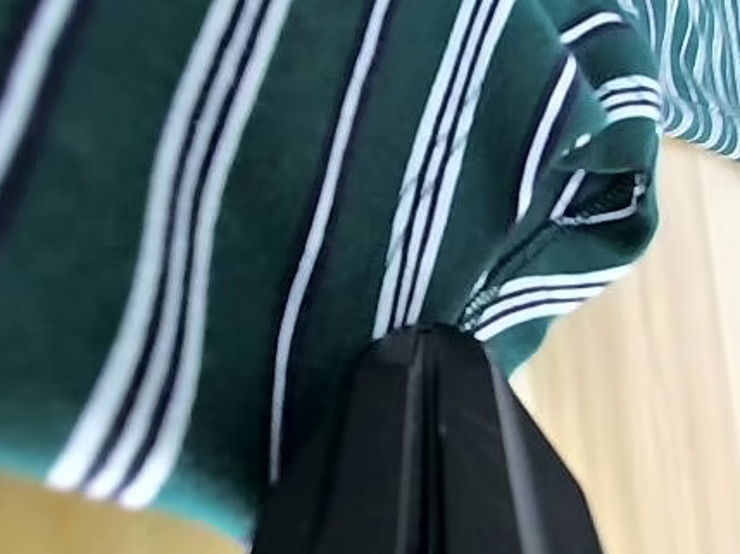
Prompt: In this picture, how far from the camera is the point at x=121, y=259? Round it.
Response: approximately 8 cm

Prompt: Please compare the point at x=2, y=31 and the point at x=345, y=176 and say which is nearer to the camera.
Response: the point at x=2, y=31

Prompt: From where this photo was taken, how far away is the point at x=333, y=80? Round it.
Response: approximately 9 cm

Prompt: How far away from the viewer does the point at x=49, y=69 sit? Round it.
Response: approximately 7 cm

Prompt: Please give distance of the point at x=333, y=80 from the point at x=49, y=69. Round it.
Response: approximately 4 cm

